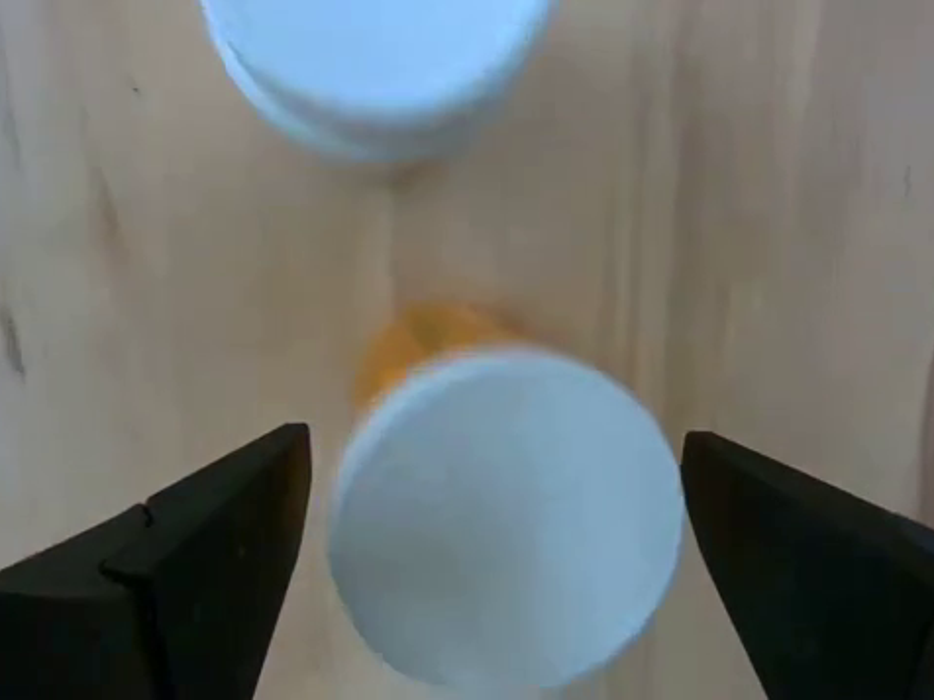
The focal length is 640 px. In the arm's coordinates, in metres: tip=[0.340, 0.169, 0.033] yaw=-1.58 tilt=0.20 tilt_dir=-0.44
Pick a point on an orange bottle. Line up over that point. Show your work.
Orange bottle: pixel (505, 512)
Spot straight below the gripper: (508, 463)
Gap right in the image ≈ -0.006 m
Gap up in the image ≈ 0.006 m (as if seen from straight overhead; perspective puts the point's pixel below the landing spot)
Image right, in the arm's axes = (cos(yaw), sin(yaw)) = (cos(-1.58), sin(-1.58)) = (-0.009, -1.000)
Image up, in the arm's axes = (-sin(yaw), cos(yaw)) = (1.000, -0.009)
Move = gap right * image right + gap up * image up = -0.006 * (-0.009, -1.000) + 0.006 * (1.000, -0.009) = (0.006, 0.006) m
New position = tip + move = (0.340, 0.169) + (0.006, 0.006) = (0.346, 0.175) m
Length of the move = sqrt(0.006^2 + 0.006^2) = 0.008 m
Lined up before moving (within 0.02 m)? 0.008 < 0.02, so yes
